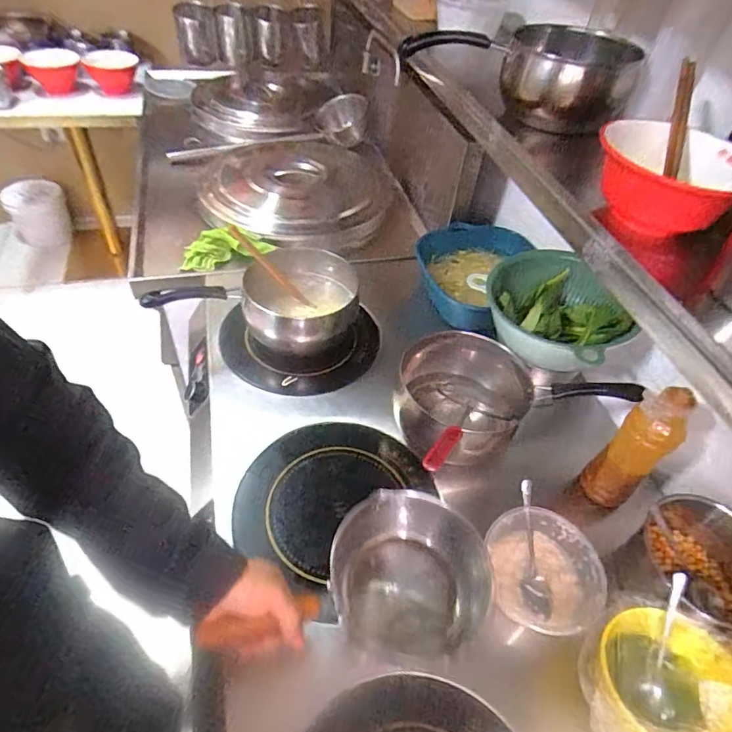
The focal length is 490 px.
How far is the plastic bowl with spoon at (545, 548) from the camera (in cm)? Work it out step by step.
Edges: (493, 522), (593, 623)
Actual size parallel to the image plane ≈ 17.9 cm
Size in the image = √((593 - 493)² + (623 - 522)²) = 142 px
Depth = focal length · actual size / size in the image = 490 · 17.9 / 142 = 61.8 cm
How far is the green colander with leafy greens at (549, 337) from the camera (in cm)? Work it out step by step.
Edges: (494, 327), (640, 327)
Actual size parallel to the image plane ≈ 23.3 cm
Size in the image = 640 - 494 = 146 px
Depth = focal length · actual size / size in the image = 490 · 23.3 / 146 = 78.2 cm
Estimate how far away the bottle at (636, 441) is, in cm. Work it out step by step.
Edges: (691, 391), (585, 498)
Actual size parallel to the image plane ≈ 20.1 cm
Size in the image = √((691 - 585)² + (498 - 391)²) = 151 px
Depth = focal length · actual size / size in the image = 490 · 20.1 / 151 = 65.2 cm
